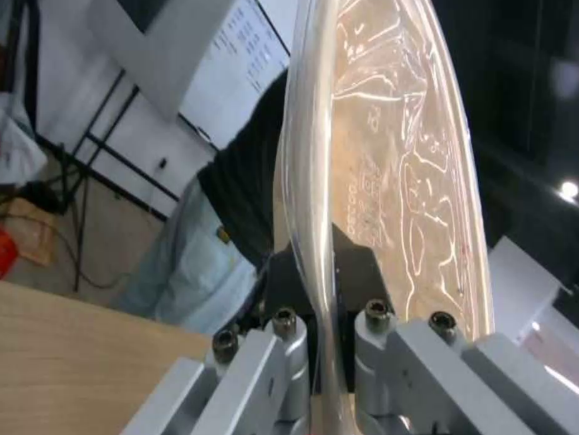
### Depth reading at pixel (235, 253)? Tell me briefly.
Estimated at 106.2 cm.

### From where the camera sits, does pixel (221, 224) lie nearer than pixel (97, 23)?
yes

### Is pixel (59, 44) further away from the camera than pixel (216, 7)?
yes

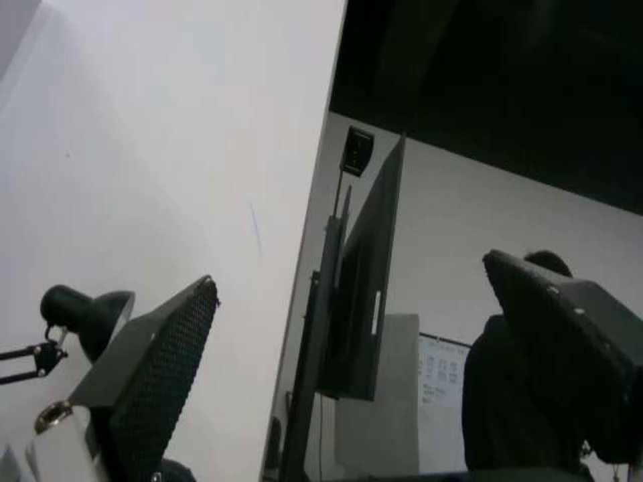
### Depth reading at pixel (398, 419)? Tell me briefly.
Estimated at 164.1 cm.

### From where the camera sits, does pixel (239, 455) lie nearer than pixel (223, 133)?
yes

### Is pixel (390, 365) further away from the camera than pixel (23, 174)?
yes

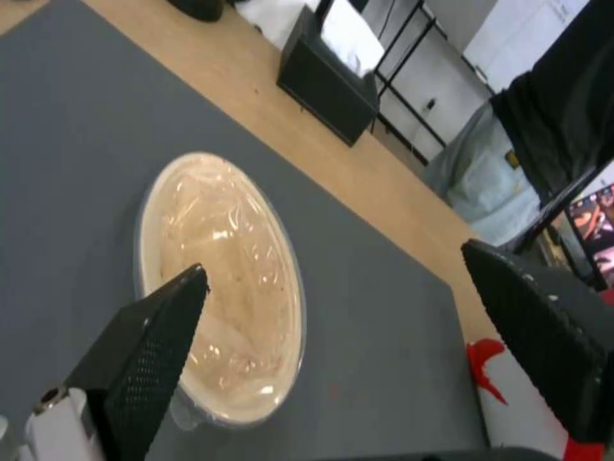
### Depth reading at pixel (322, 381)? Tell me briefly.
Estimated at 35.9 cm.

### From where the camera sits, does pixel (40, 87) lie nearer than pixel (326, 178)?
yes

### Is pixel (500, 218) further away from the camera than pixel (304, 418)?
yes

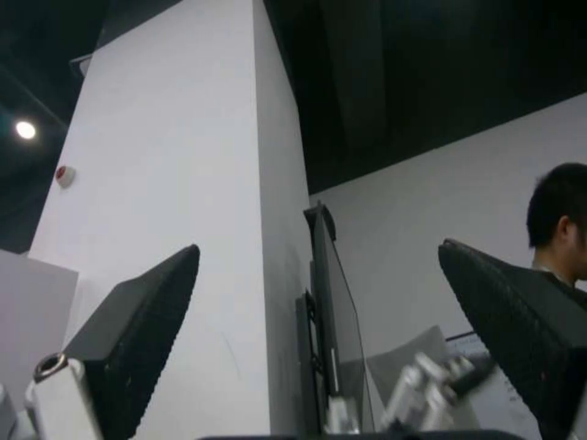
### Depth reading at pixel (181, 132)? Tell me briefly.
Estimated at 128.5 cm.

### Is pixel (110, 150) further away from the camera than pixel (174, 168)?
yes

